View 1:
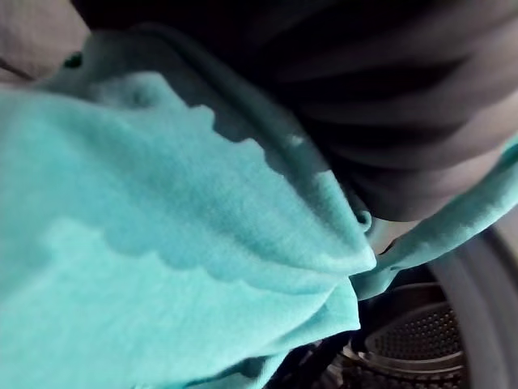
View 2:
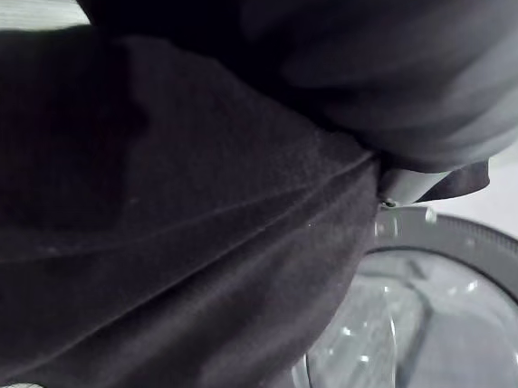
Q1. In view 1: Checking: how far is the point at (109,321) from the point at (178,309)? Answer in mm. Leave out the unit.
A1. 13

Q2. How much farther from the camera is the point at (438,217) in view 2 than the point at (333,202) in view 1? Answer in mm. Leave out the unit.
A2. 285

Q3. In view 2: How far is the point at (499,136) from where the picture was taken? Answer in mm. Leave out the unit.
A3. 65

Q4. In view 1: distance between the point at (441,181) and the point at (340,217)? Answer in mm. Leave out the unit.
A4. 25

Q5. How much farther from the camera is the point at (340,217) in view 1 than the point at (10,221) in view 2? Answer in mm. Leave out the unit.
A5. 22

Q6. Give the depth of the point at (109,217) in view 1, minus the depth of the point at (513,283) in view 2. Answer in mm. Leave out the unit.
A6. -230

